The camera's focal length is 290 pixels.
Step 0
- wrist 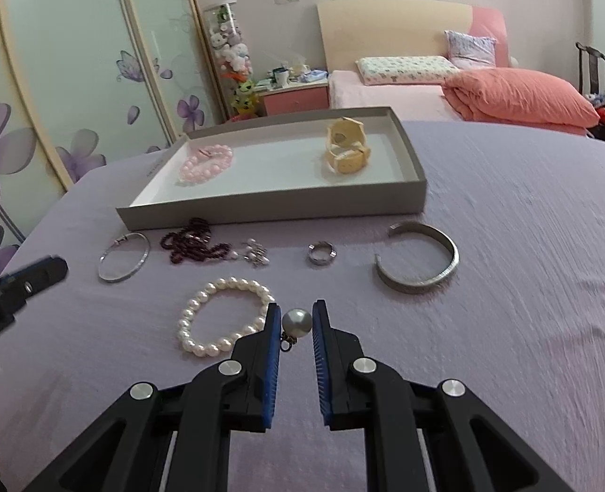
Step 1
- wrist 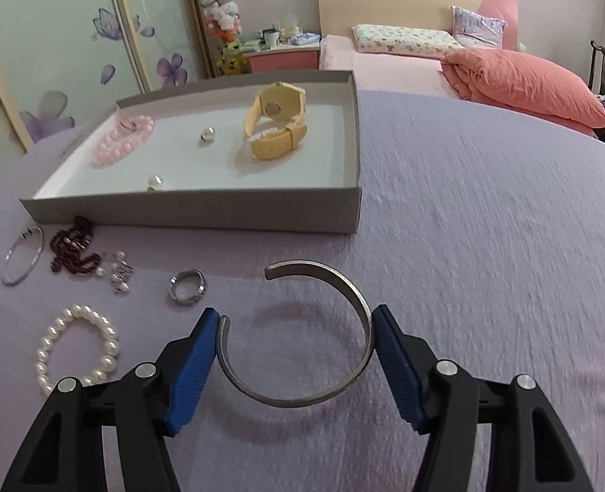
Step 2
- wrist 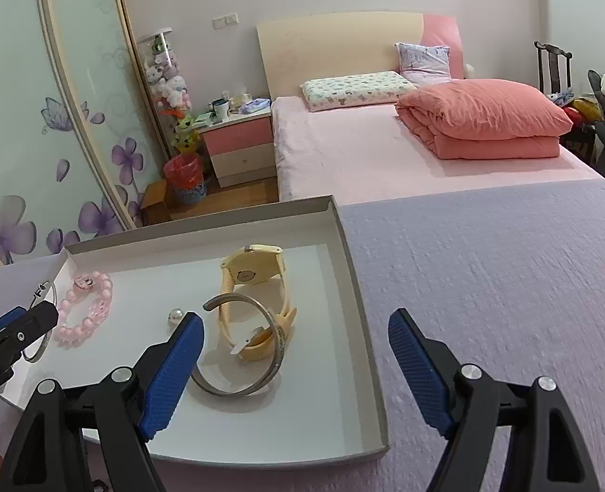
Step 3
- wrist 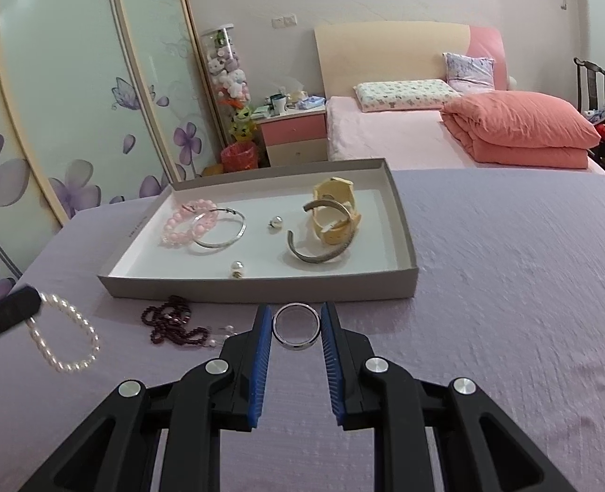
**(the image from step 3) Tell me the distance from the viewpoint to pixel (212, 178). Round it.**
41cm

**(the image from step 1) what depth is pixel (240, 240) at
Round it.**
17cm

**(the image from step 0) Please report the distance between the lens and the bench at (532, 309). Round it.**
16cm

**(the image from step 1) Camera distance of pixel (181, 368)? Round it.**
8cm

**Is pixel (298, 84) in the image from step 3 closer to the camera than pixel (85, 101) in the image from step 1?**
No

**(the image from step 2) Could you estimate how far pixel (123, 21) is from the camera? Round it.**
125cm

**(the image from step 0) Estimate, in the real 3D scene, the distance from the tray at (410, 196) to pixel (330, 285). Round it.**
10cm

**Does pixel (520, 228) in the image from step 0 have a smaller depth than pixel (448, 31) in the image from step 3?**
Yes

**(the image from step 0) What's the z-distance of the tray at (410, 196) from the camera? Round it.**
23cm

